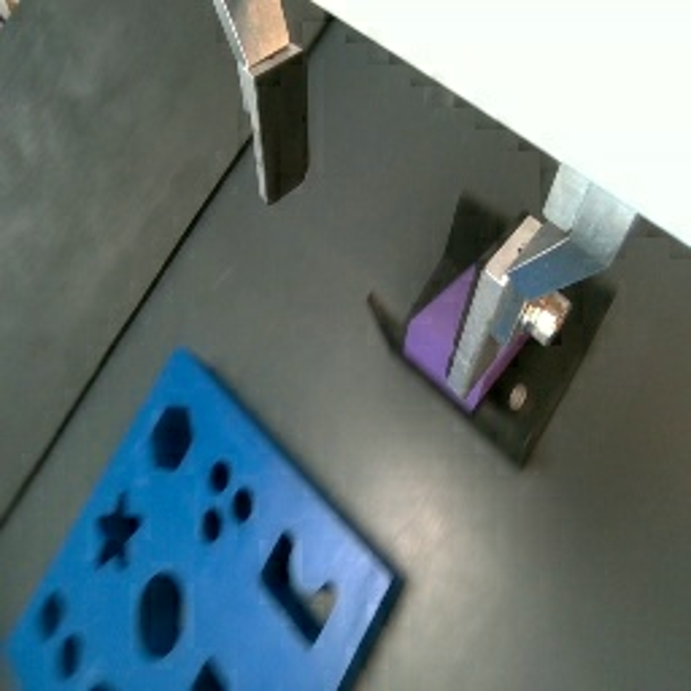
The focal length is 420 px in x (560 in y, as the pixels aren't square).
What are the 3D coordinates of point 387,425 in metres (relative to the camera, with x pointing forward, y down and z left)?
(0.334, 0.045, -0.039)

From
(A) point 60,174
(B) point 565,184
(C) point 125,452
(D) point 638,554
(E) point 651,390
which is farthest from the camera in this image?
(A) point 60,174

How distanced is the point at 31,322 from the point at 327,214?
12.15 inches

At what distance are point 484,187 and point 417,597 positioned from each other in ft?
0.835

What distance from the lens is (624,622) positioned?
0.828 ft

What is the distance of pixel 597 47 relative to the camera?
0.061 metres

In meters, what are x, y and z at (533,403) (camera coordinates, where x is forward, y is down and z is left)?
(0.297, 0.029, -0.138)

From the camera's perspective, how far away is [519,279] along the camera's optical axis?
0.102 meters

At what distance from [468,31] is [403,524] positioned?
274 millimetres

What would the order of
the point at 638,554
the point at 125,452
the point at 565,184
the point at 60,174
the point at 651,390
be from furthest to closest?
1. the point at 60,174
2. the point at 125,452
3. the point at 651,390
4. the point at 638,554
5. the point at 565,184

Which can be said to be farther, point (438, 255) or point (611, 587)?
point (438, 255)

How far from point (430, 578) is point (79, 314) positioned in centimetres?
38.9

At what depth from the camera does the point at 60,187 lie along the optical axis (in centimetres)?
41.3

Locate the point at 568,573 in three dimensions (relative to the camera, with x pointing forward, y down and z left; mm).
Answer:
(268, 108, -148)

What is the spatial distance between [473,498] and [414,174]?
221 millimetres

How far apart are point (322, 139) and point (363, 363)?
0.195m

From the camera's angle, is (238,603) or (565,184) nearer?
(565,184)

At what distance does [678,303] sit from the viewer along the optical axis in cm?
28.9

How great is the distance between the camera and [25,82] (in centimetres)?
39.2

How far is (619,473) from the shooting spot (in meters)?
0.274

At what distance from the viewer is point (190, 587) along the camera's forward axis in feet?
0.975

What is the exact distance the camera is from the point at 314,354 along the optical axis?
37.2cm
